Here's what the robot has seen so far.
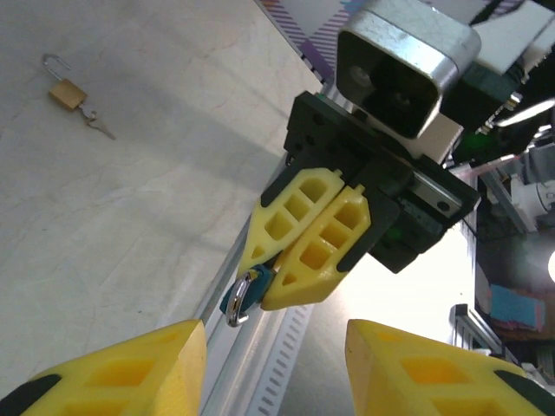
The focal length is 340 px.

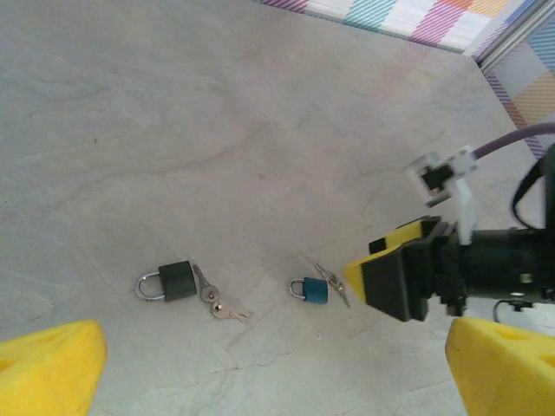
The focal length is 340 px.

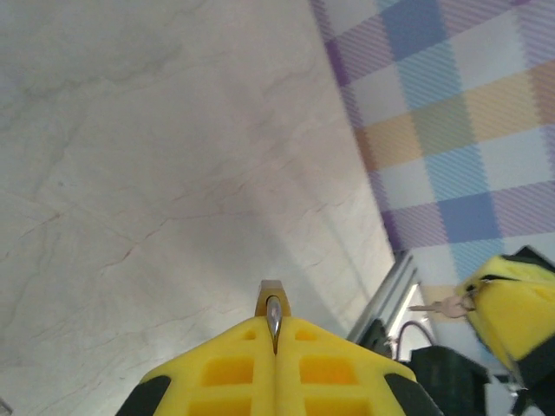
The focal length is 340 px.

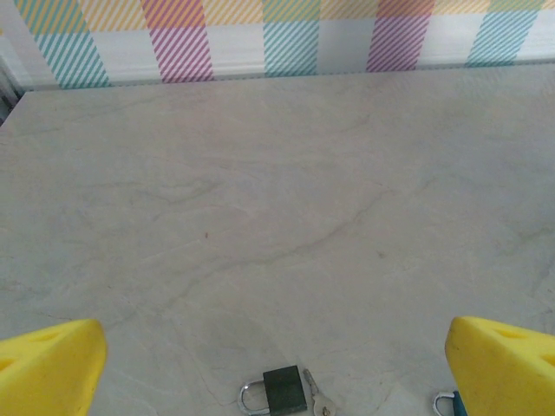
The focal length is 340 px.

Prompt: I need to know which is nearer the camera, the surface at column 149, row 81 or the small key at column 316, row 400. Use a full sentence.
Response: The surface at column 149, row 81 and the small key at column 316, row 400 differ in depth, and the closer of them is the small key at column 316, row 400.

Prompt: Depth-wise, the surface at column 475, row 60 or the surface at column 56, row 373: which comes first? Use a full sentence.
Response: Comparing the surface at column 475, row 60 and the surface at column 56, row 373, the smaller distance from the camera belongs to the surface at column 56, row 373.

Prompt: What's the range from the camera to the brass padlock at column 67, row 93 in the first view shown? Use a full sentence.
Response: Looking through the camera, the brass padlock at column 67, row 93 in the first view shown is about 32.1 cm away.

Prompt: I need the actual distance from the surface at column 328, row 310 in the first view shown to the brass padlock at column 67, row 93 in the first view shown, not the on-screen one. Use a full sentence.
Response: A straight line from the surface at column 328, row 310 in the first view shown to the brass padlock at column 67, row 93 in the first view shown would be 40.7 cm long.

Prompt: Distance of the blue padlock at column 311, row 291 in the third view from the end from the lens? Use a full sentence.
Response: In camera coordinates, the blue padlock at column 311, row 291 in the third view from the end has a depth of 34.6 cm.

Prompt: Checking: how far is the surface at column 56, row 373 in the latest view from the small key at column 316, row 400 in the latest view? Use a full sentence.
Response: The 3D distance between the surface at column 56, row 373 in the latest view and the small key at column 316, row 400 in the latest view comes to 22.9 cm.

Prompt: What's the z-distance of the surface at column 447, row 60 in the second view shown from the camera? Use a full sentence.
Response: Seen from the camera, the surface at column 447, row 60 in the second view shown lies at a depth of 74.5 cm.

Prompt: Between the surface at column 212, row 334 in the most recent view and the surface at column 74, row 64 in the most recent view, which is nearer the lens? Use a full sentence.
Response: Between the surface at column 74, row 64 in the most recent view and the surface at column 212, row 334 in the most recent view, the one closer to the camera is the surface at column 212, row 334 in the most recent view.

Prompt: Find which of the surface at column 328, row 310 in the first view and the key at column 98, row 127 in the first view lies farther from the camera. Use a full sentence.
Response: Checking the surface at column 328, row 310 in the first view against the key at column 98, row 127 in the first view, the farther from the camera turns out to be the surface at column 328, row 310 in the first view.

